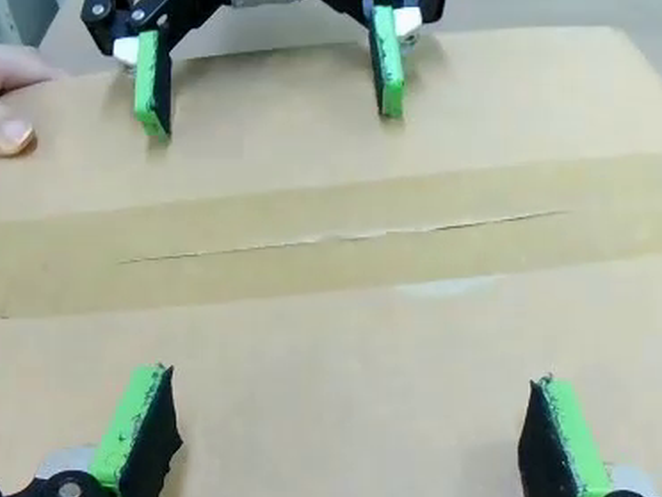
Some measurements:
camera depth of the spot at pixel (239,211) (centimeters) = 21.0
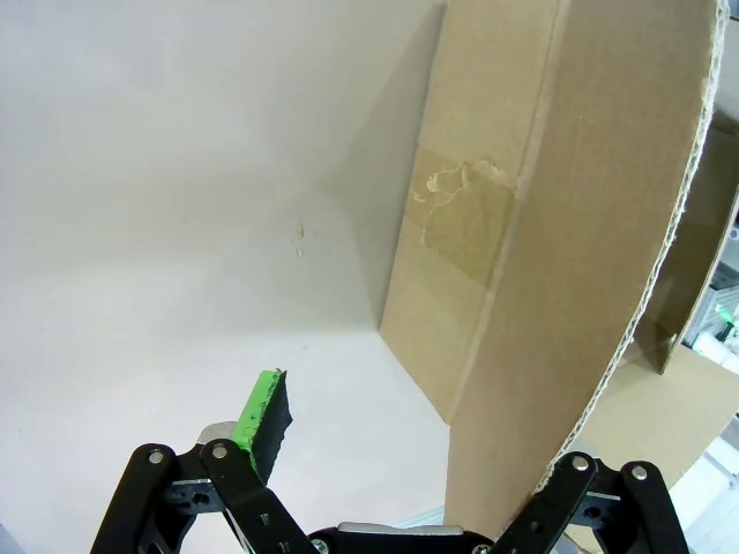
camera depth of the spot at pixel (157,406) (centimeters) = 27.4
